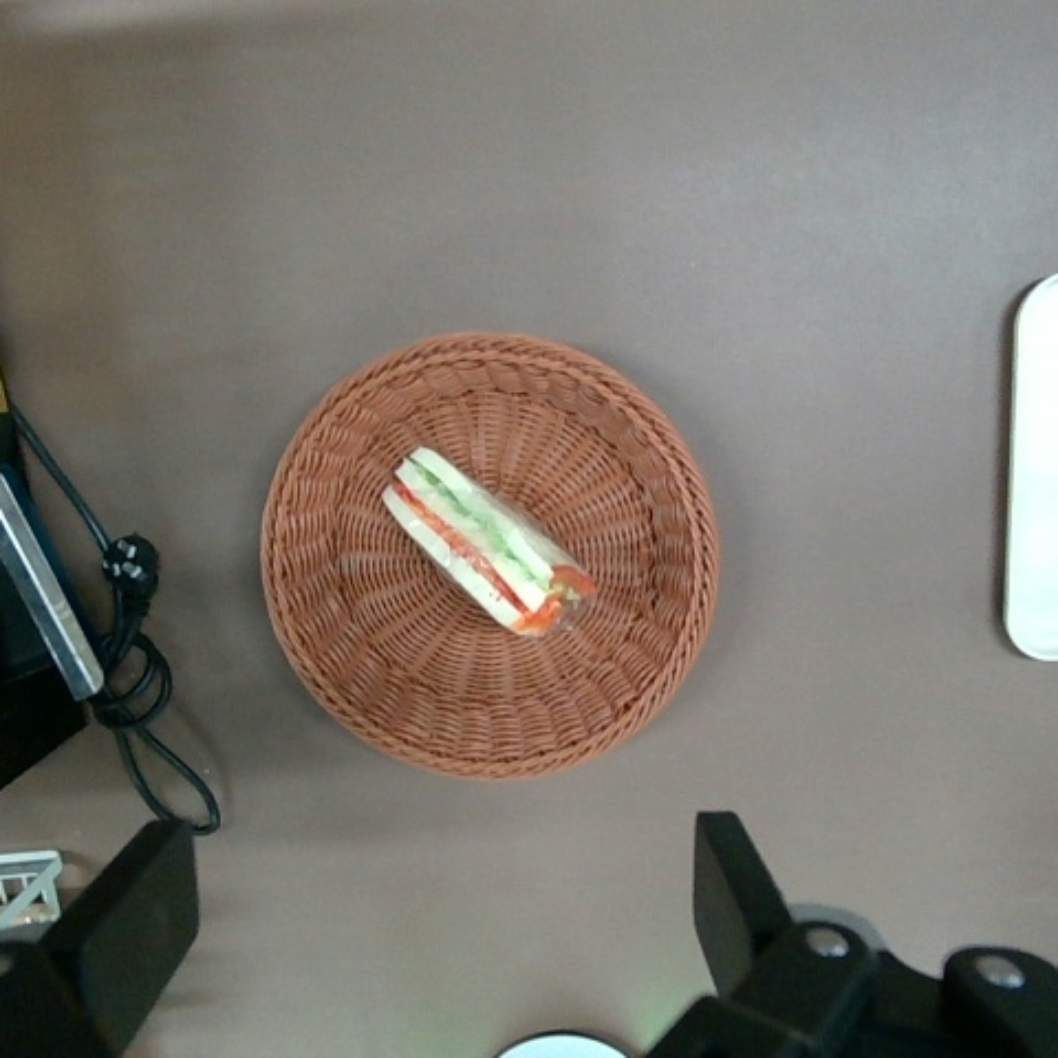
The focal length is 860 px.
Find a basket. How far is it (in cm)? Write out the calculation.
Position in the image: (342, 640)
Endpoints: (261, 557), (717, 557)
Size in pixels = 717 - 261 = 456 px
Physical size: about 29.1 cm
Depth = focal length * physical size / size in pixels = 860 * 29.1 / 456 = 54.9 cm
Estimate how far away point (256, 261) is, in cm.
56.2
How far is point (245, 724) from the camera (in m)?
0.632
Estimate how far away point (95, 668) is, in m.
0.533
